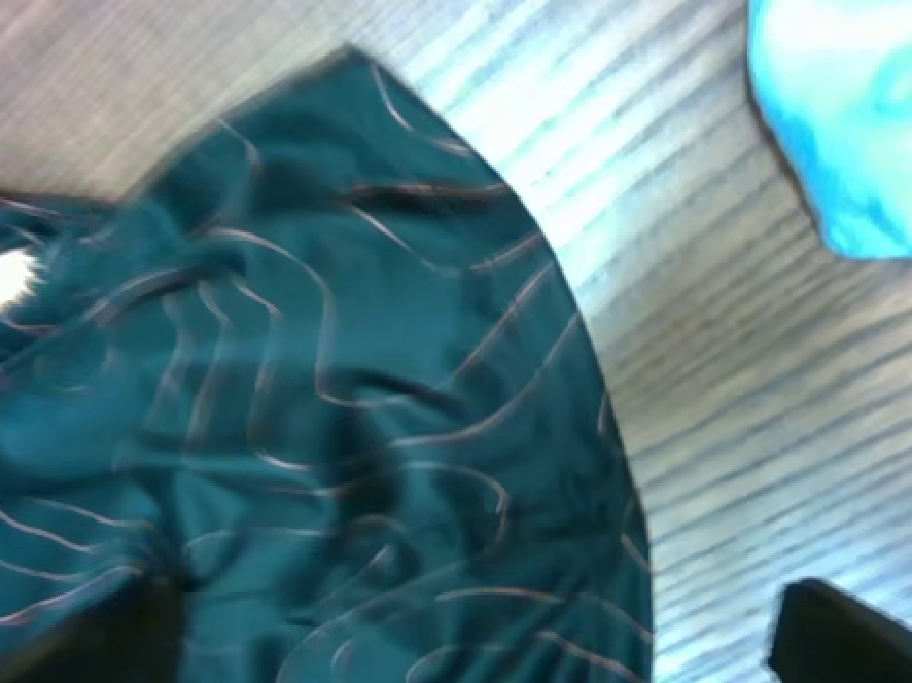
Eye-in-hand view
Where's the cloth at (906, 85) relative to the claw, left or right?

Right.

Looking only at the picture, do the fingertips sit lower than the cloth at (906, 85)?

Yes.

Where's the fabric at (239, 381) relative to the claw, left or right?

Left.

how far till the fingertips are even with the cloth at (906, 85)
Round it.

Approximately 3 in.

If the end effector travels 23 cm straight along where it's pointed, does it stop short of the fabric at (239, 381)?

No.

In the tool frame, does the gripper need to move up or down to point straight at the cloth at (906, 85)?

Up.

